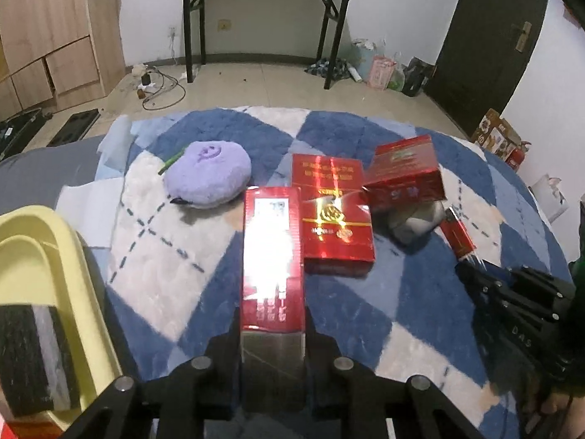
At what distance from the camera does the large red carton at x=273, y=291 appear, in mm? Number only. 99
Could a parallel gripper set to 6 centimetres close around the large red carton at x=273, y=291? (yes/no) Yes.
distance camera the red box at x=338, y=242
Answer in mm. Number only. 159
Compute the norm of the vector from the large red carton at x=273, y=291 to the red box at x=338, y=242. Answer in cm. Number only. 7.7
